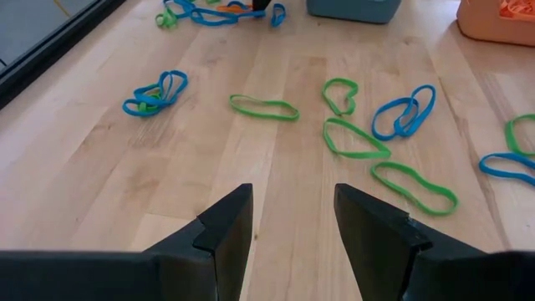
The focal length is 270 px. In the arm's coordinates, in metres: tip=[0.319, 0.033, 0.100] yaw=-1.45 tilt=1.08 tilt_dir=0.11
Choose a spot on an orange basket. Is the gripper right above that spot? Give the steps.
Orange basket: pixel (493, 20)
Where the gripper would land: (281, 282)
Offset right in the picture ≈ 0.294 m
Offset up in the picture ≈ 0.320 m
Picture right, in the arm's axes = (cos(yaw), sin(yaw)) = (cos(-1.45), sin(-1.45)) = (0.121, -0.993)
Picture up, in the arm's axes = (-sin(yaw), cos(yaw)) = (0.993, 0.121)
Move = offset right * picture right + offset up * picture up = 0.294 * (0.121, -0.993) + 0.320 * (0.993, 0.121) = (0.353, -0.253) m
Goal = tip + move = (0.319, 0.033) + (0.353, -0.253) = (0.672, -0.220) m
Distance to move = sqrt(0.353^2 + (-0.253)^2) = 0.434 m
Lined up (within 0.02 m)? 0.434 >= 0.02, so no
